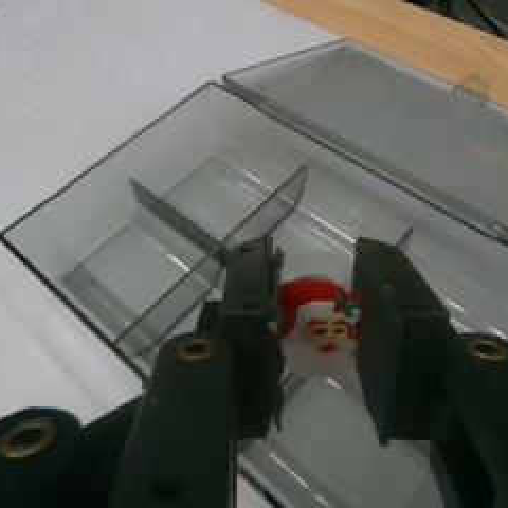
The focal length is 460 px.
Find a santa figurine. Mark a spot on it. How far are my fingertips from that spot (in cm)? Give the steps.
Where the fingertips would meet: pixel (304, 280), depth: about 11.2 cm
Santa figurine: pixel (320, 307), depth: about 9.0 cm
Forward = object depth - fingertip depth = 9.0 - 11.2 = -2.2 cm
Right of the fingertips: about 0.1 cm
Down from the fingertips: about 0.4 cm
Total distance = sqrt(forward^2 + right^2 + down^2) = sqrt((-2.2)^2 + 0.1^2 + 0.4^2) = 2.2 cm
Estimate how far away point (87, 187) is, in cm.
20.1
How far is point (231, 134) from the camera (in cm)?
26.0
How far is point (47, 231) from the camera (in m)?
0.197
